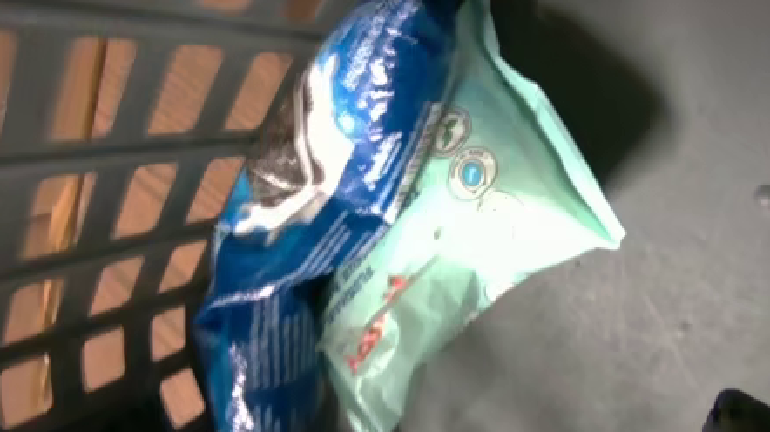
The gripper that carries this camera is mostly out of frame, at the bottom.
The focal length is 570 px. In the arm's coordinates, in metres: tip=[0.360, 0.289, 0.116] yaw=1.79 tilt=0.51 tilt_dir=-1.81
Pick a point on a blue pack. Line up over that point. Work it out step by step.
Blue pack: pixel (324, 183)
Going straight down, the gripper lands at: (561, 267)
Error right in the picture ≈ -0.051 m
Error up in the picture ≈ 0.030 m
Picture right, in the arm's axes = (cos(yaw), sin(yaw)) = (cos(1.79), sin(1.79)) = (-0.217, 0.976)
Picture up, in the arm's axes = (-sin(yaw), cos(yaw)) = (-0.976, -0.217)
Move = error right × picture right + error up × picture up = -0.051 × (-0.217, 0.976) + 0.030 × (-0.976, -0.217) = (-0.018, -0.056) m
Goal = tip + move = (0.360, 0.289) + (-0.018, -0.056) = (0.342, 0.233) m
Length of the move = √((-0.018)² + (-0.056)²) = 0.059 m
Lined up to begin with (within 0.02 m)? 0.059 ≥ 0.02, so no
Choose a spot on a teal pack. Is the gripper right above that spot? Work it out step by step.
Teal pack: pixel (506, 213)
Going straight down, the gripper lands at: (561, 267)
Error right in the picture ≈ -0.006 m
Error up in the picture ≈ 0.024 m
Picture right, in the arm's axes = (cos(yaw), sin(yaw)) = (cos(1.79), sin(1.79)) = (-0.217, 0.976)
Picture up, in the arm's axes = (-sin(yaw), cos(yaw)) = (-0.976, -0.217)
Move = error right × picture right + error up × picture up = -0.006 × (-0.217, 0.976) + 0.024 × (-0.976, -0.217) = (-0.022, -0.011) m
Goal = tip + move = (0.360, 0.289) + (-0.022, -0.011) = (0.338, 0.278) m
Length of the move = √((-0.022)² + (-0.011)²) = 0.025 m
Lined up (within 0.02 m)? 0.025 ≥ 0.02, so no
